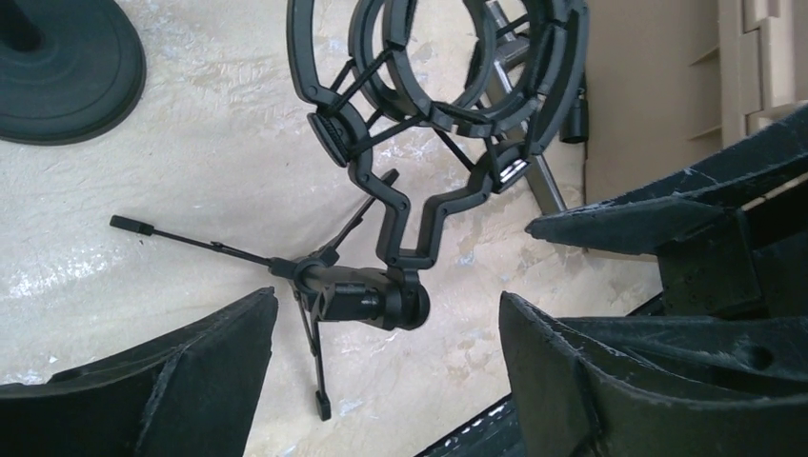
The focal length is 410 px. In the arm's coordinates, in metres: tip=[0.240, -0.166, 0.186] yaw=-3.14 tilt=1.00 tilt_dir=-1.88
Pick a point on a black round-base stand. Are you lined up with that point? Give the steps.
Black round-base stand: at (71, 48)
Spot straight below the gripper: (295, 281)
Offset right in the picture ≈ -0.137 m
Offset up in the picture ≈ 0.136 m
Picture right, in the arm's axes = (cos(yaw), sin(yaw)) = (cos(-3.14), sin(-3.14)) = (-1.000, -0.002)
Picture up, in the arm's axes = (-sin(yaw), cos(yaw)) = (0.002, -1.000)
Move = offset right * picture right + offset up * picture up = -0.137 * (-1.000, -0.002) + 0.136 * (0.002, -1.000) = (0.137, -0.136) m
Goal = tip + move = (0.240, -0.166) + (0.137, -0.136) = (0.377, -0.302) m
Length of the move = sqrt(0.137^2 + (-0.136)^2) = 0.193 m
Lined up (within 0.02 m)? 0.193 >= 0.02, so no
